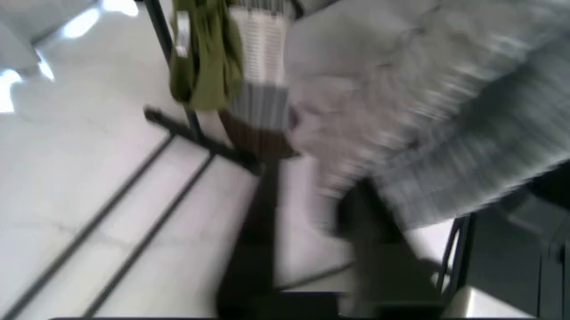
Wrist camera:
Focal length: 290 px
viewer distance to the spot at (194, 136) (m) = 0.837
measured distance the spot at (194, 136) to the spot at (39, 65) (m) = 0.636
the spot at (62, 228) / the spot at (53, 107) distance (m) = 0.421
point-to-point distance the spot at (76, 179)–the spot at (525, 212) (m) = 0.965
